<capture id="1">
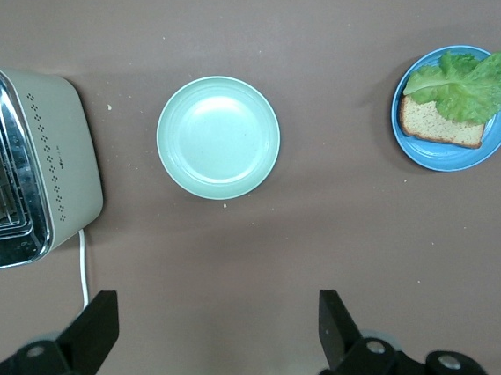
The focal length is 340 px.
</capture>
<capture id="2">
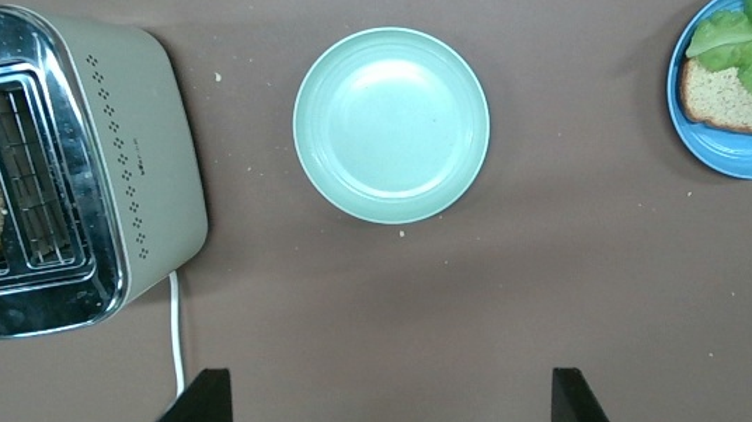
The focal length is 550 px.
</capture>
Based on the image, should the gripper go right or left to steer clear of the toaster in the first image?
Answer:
right
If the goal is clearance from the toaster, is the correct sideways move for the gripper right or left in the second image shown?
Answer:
right
